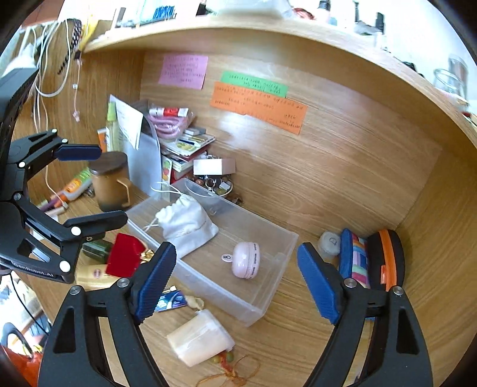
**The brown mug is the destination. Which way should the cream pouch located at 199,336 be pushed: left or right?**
left

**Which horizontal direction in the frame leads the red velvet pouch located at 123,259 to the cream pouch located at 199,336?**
right

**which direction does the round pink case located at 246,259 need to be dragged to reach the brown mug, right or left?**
left

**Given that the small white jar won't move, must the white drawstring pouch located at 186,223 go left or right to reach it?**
right

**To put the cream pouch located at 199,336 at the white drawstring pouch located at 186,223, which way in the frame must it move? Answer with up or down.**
up

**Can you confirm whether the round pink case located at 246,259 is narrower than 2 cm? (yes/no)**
no

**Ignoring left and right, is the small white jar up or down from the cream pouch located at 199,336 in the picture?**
up

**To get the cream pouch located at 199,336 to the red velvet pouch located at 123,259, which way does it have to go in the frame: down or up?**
up

